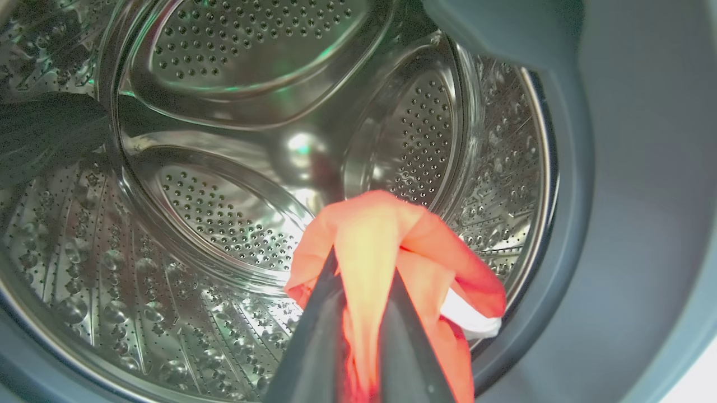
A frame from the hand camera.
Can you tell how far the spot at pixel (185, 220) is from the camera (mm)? 345 millimetres
